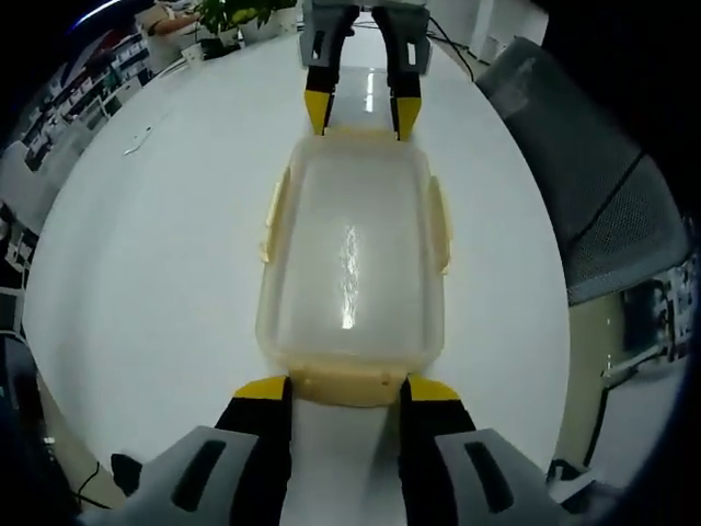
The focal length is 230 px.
please estimate depth for the yellow end latches seen at (349, 386)
[m] Return JSON.

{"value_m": 0.11}

How far away does the spot at pixel (266, 156) sit from the point where this was shot in m? Return JSON.

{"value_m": 0.19}

The spot at pixel (351, 346) — depth in m? Return JSON.

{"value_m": 0.13}

Camera distance of the spot at pixel (328, 199) in m? Return JSON.

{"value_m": 0.16}

Quick one: depth of the spot at pixel (217, 287) in m? Return JSON.

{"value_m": 0.14}

Depth of the spot at pixel (286, 386) from the viewer in m? Return JSON.

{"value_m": 0.10}

